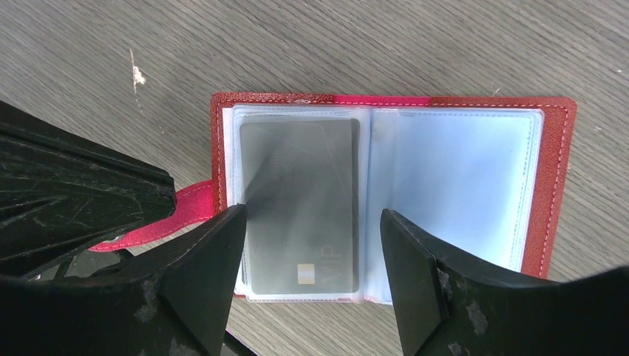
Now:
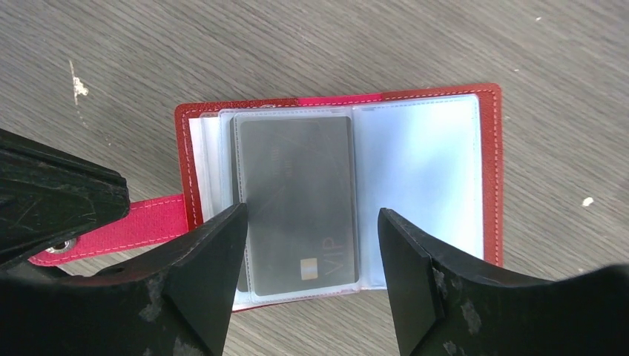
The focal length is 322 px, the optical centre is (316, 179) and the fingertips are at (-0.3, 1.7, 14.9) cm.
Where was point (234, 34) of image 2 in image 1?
[284, 24]
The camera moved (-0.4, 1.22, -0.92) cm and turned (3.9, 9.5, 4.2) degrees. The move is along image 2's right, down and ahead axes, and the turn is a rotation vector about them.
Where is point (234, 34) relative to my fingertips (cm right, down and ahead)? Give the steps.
Match in image 1: (284, 24)
Lens distortion: small
Without the rotation = (284, 24) rotated by (-3.9, -9.5, -4.2) degrees = (220, 50)
Disparity in y = 50 - 34 = 16 px
Pixels from centre = 50 - 179 = -129 px
Depth = (focal length * move down - pixels from centre * move ahead) / disparity = (322 * 1.22 - (-129) * (-0.92)) / 16 = (392.84 - 118.68) / 16 = 274.16 / 16 = 17.1 cm
Right of the camera = (x - centre x) * depth / focal length = (234 - 316) * 17.1 / 322 = -4.4 cm
Down from the camera = (y - centre y) * depth / focal length = (34 - 179) * 17.1 / 322 = -7.7 cm
From the fingertips = (right, down, depth) - fingertips = (-4.4, -7.7, 17.1) - (-0.3, 1.7, 14.9) = (-4.1, -9.4, 2.2) cm
Would closing now pinch that exact spot? no
